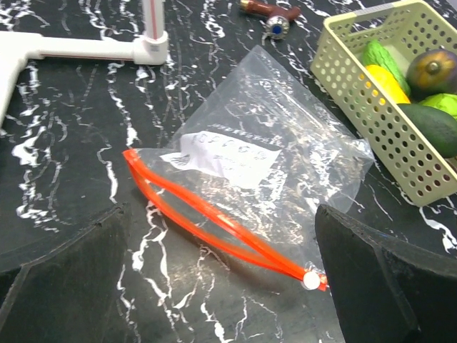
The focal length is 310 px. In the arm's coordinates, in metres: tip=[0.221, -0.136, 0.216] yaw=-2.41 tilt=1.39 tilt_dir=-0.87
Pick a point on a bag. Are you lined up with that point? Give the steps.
Bag: pixel (263, 158)
Where the gripper would land, going straight down: (197, 284)
Gap right in the picture ≈ 0.053 m
Gap up in the picture ≈ 0.101 m
Picture right, in the arm's axes = (cos(yaw), sin(yaw)) = (cos(-2.41), sin(-2.41)) = (-0.744, -0.668)
Picture up, in the arm's axes = (-sin(yaw), cos(yaw)) = (0.668, -0.744)
Move = gap right · picture right + gap up · picture up = 0.053 · (-0.744, -0.668) + 0.101 · (0.668, -0.744) = (0.028, -0.111) m
Target = tip + move = (0.221, -0.136) + (0.028, -0.111) = (0.249, -0.247) m
Length of the move = √(0.028² + (-0.111)²) = 0.114 m
Lined up (within 0.02 m)? 0.114 ≥ 0.02, so no
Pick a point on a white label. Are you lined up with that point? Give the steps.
White label: pixel (214, 153)
Where the gripper would land, going straight down: (197, 284)
Gap right in the picture ≈ 0.007 m
Gap up in the picture ≈ 0.109 m
Picture right, in the arm's axes = (cos(yaw), sin(yaw)) = (cos(-2.41), sin(-2.41)) = (-0.744, -0.668)
Picture up, in the arm's axes = (-sin(yaw), cos(yaw)) = (0.668, -0.744)
Move = gap right · picture right + gap up · picture up = 0.007 · (-0.744, -0.668) + 0.109 · (0.668, -0.744) = (0.068, -0.086) m
Target = tip + move = (0.221, -0.136) + (0.068, -0.086) = (0.289, -0.222) m
Length of the move = √(0.068² + (-0.086)²) = 0.110 m
Lined up (within 0.02 m)? 0.110 ≥ 0.02, so no
